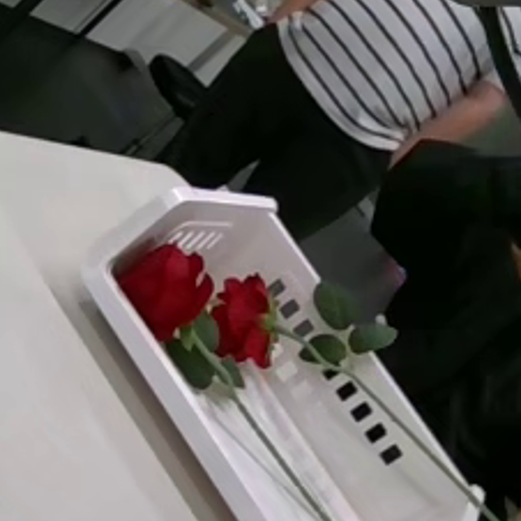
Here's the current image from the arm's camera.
width of the red flower located at x=167, y=289 in scene	7cm
camera depth of the red flower located at x=167, y=289	72cm
depth at the green rose stem located at x=224, y=381	77cm
